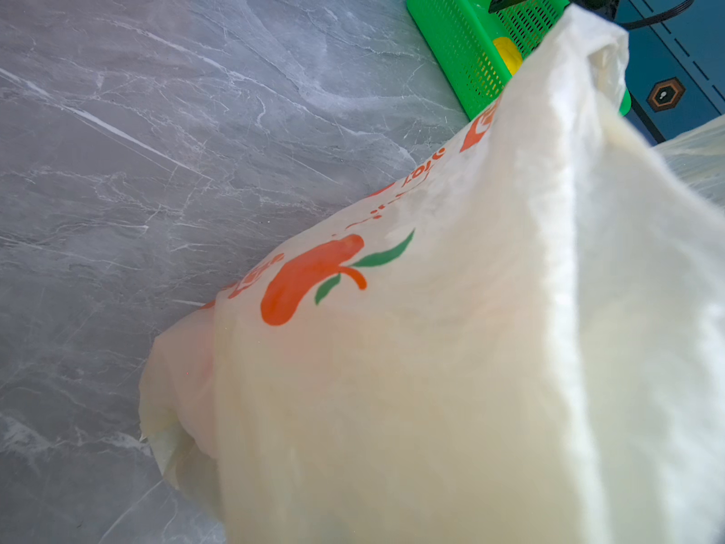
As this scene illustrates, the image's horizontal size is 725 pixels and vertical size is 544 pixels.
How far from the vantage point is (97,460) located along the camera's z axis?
0.698 ft

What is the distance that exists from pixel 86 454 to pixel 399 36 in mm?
582

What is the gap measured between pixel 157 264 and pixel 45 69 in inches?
8.18

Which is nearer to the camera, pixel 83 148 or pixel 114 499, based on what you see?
pixel 114 499

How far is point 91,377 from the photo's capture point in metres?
0.226

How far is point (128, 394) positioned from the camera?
9.01 inches

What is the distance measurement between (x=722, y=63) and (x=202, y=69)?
0.713 meters

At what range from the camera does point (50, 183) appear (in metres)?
0.258

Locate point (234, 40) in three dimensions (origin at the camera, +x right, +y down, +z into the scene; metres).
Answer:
(-0.152, -0.260, 0.367)

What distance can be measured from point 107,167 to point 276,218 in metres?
0.147

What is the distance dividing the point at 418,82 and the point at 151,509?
0.528 metres

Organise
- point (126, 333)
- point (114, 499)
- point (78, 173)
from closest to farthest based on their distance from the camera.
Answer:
point (114, 499)
point (126, 333)
point (78, 173)

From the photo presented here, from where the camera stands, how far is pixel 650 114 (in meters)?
0.493

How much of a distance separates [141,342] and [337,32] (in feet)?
1.429

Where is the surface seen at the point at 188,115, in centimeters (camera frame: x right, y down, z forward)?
(-17.7, -15.0, 31.6)

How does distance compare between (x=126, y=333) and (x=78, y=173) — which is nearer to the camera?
(x=126, y=333)

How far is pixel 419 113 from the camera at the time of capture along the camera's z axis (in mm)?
426

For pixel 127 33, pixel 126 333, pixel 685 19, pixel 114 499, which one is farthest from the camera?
pixel 685 19

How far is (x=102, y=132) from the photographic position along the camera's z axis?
28.5 cm

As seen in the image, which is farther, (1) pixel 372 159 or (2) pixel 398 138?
(2) pixel 398 138

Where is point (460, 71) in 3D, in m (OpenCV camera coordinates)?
(0.143, -0.273, 0.432)

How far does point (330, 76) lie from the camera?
0.397 meters

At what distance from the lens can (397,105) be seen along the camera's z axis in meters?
0.417
